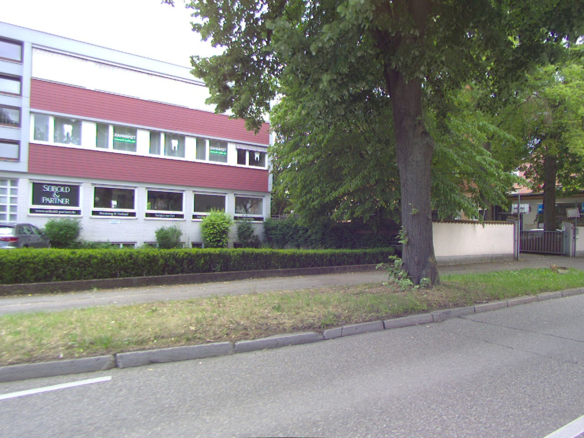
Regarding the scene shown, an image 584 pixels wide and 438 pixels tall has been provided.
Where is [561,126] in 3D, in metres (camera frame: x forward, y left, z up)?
(14.60, -10.84, 3.56)

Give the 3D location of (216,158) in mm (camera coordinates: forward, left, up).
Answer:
(22046, 4610, 3590)

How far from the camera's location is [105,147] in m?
18.9

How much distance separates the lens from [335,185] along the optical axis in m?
13.0

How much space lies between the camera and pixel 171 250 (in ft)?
30.5

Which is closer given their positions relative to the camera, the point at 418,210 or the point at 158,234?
the point at 418,210

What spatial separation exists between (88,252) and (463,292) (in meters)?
8.21

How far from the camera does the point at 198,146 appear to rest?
22075mm

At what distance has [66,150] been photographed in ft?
58.9

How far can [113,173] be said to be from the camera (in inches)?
758

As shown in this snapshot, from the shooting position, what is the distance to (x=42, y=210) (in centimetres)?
1757

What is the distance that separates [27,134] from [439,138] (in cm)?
1866

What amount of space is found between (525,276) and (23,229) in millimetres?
16286

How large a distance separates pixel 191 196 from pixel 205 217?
5.43ft

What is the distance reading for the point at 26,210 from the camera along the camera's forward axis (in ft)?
56.6

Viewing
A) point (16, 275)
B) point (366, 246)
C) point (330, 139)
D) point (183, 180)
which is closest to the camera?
point (16, 275)

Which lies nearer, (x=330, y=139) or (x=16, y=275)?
(x=16, y=275)

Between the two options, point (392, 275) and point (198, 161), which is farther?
point (198, 161)

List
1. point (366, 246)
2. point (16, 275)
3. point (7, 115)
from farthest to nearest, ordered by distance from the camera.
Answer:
1. point (7, 115)
2. point (366, 246)
3. point (16, 275)

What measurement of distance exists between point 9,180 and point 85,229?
13.0 feet

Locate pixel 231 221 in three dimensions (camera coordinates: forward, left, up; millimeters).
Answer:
(22701, 3855, -133)

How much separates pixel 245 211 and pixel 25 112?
12.0 m

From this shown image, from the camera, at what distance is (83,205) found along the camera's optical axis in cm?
1852
